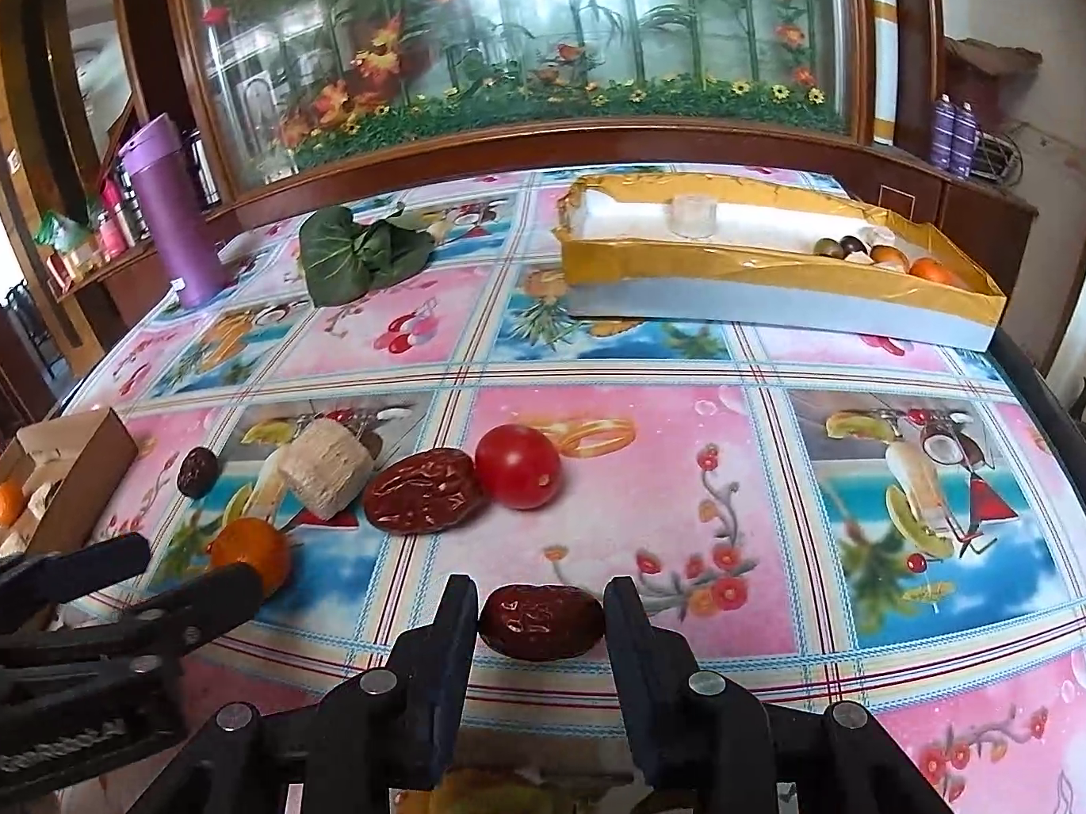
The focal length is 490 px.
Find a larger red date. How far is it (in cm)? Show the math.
Location: (423, 501)
Opposite edges: (409, 456), (434, 533)
Size in pixels = √((434 - 409)² + (533 - 456)²) = 81 px
Actual size ≈ 2.9 cm
Distance from the camera = focal length · actual size / size in pixels = 490 · 2.9 / 81 = 17.5 cm
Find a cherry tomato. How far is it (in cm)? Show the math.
Location: (520, 467)
Opposite edges: (474, 467), (563, 467)
Size in pixels = 563 - 474 = 89 px
Actual size ≈ 3.1 cm
Distance from the camera = focal length · actual size / size in pixels = 490 · 3.1 / 89 = 17.1 cm
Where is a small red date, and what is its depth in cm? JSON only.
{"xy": [543, 620], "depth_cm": 12.2}
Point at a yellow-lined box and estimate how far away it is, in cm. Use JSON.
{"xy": [701, 265], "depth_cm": 22.0}
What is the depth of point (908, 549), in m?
0.141
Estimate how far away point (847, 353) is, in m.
0.223
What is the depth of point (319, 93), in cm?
93.5
